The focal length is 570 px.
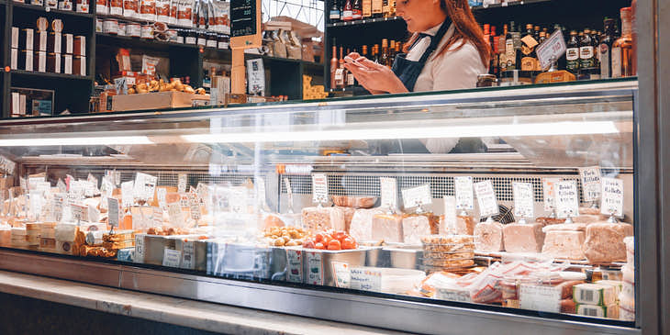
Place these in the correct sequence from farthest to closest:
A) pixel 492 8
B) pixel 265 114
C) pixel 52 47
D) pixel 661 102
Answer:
1. pixel 52 47
2. pixel 492 8
3. pixel 265 114
4. pixel 661 102

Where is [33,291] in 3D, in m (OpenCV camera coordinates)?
(-1.13, 0.47, 2.14)

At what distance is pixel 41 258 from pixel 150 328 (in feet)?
2.53

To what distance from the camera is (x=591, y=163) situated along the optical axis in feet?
5.25

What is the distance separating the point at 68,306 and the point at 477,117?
66.3 inches

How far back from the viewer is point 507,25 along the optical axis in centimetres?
423

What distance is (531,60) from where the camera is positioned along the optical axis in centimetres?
403

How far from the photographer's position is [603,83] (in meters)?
1.35

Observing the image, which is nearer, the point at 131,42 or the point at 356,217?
the point at 356,217

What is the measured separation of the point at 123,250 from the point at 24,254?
541 millimetres

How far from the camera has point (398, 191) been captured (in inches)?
88.1

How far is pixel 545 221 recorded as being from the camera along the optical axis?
6.54 ft

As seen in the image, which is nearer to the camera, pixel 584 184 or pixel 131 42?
pixel 584 184

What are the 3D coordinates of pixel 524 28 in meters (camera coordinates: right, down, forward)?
(1.42, -1.04, 4.26)

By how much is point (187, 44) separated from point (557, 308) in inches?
196

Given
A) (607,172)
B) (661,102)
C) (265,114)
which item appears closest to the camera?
(661,102)

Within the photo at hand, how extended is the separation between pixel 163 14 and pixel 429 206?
172 inches

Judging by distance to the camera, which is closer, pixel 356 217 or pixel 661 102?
pixel 661 102

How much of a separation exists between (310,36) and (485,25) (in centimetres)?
298

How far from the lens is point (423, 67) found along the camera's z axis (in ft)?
8.11

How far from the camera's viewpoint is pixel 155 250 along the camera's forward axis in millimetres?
2193

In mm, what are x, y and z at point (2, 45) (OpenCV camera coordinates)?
(-2820, -1034, 4816)

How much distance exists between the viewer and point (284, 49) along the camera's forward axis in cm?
640
